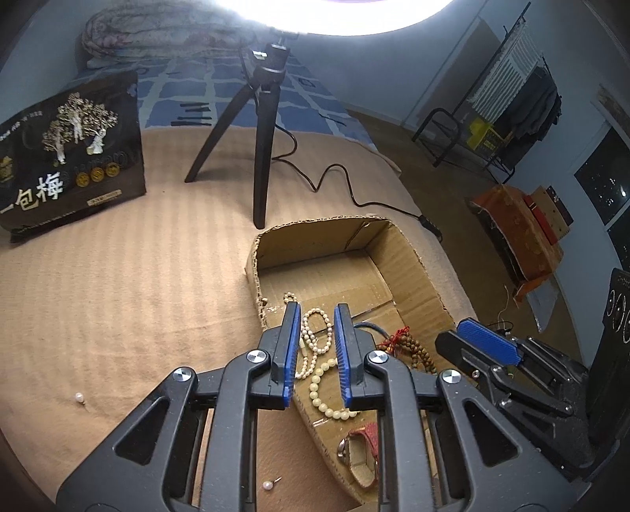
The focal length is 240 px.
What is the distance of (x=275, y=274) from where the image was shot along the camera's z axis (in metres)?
0.24

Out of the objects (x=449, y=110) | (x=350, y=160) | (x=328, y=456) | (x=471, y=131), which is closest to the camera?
(x=328, y=456)

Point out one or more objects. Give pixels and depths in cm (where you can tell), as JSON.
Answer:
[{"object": "white pearl necklace", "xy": [311, 335]}, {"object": "red-strapped watch", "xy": [360, 449], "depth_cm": 16.2}, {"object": "black printed bag", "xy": [67, 158]}, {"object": "open cardboard box", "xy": [417, 252]}, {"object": "cream bead bracelet", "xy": [322, 394]}, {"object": "black tripod", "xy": [264, 130], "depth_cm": 22.3}]

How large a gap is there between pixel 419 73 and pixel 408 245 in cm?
188.6

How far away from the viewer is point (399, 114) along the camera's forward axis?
5.639ft

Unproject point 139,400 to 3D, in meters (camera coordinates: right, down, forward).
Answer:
(-0.146, 0.126, 0.130)

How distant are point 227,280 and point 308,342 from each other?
9.9 cm

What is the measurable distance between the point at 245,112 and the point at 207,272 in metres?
0.39

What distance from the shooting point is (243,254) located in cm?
25.1

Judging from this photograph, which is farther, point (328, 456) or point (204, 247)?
point (204, 247)

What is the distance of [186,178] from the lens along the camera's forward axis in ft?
0.90

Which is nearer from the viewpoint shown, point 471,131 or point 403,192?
point 403,192

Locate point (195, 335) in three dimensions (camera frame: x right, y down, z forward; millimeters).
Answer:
(-106, 77, 185)

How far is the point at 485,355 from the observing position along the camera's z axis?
0.11m

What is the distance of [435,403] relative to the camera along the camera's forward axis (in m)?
0.06

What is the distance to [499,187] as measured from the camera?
1177 millimetres

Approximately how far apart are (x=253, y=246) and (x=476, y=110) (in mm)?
1959

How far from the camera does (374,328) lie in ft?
0.81
